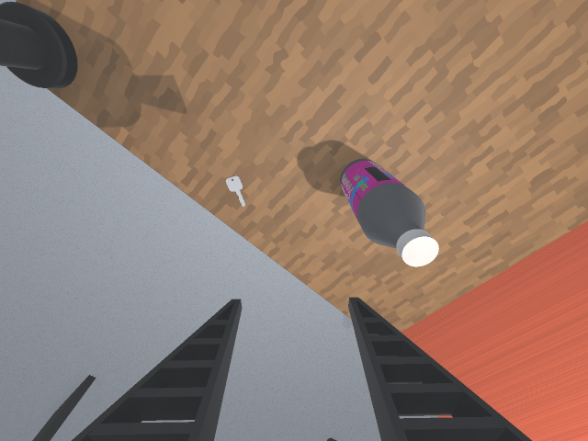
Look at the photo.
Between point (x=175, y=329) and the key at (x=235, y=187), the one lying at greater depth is point (x=175, y=329).
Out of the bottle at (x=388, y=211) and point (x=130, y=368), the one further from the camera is point (x=130, y=368).
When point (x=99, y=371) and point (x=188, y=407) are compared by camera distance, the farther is point (x=99, y=371).
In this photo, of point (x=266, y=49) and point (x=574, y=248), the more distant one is point (x=574, y=248).
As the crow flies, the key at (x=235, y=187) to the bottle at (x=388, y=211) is 25.4 cm.
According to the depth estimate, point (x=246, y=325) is 167.7 cm from the camera.
